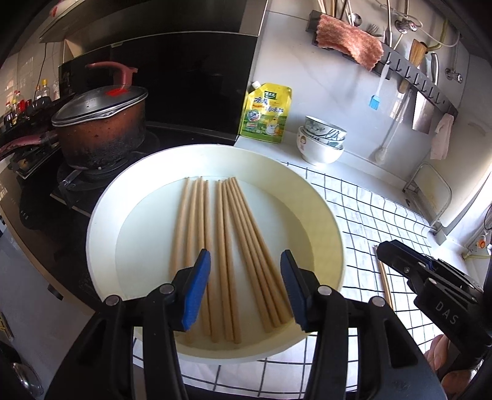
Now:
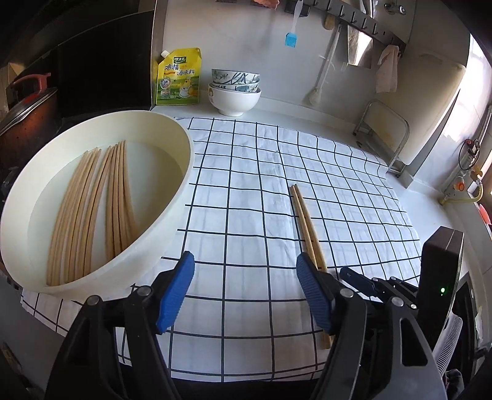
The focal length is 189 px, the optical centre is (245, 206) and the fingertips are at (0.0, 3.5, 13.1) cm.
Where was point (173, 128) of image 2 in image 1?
[301, 185]
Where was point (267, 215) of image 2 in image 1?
[359, 271]
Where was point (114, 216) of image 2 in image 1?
[256, 264]
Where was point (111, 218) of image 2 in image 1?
[253, 265]
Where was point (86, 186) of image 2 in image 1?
[206, 218]
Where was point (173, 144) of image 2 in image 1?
[295, 198]
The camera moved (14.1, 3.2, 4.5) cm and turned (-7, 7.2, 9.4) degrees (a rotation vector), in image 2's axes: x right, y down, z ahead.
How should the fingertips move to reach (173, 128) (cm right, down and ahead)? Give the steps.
Same point in image 1: (301, 185)
Lens distortion: too large to triangulate
Depth by eye: about 22.7 cm
Right of the camera: about -9.7 cm
Down from the camera: about -10.6 cm
Offset = (right, down, depth) - fingertips = (-9.7, -10.6, 22.7) - (0.0, 3.5, 13.1) = (-9.7, -14.1, 9.6) cm
Between the fingers? no
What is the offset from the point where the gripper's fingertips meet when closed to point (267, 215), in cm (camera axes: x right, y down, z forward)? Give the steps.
Same point in image 1: (359, 271)
Lens distortion: too large to triangulate
Depth by eye: about 25.0 cm
Right of the camera = (x - centre x) * depth / focal length = (267 - 245) * 25.0 / 189 = 2.9 cm
Down from the camera = (y - centre y) * depth / focal length = (215 - 206) * 25.0 / 189 = 1.2 cm
Offset = (right, down, depth) - fingertips = (2.9, 1.2, 25.0) - (0.0, 3.5, 13.1) = (2.9, -2.3, 11.9) cm
Between the fingers? no
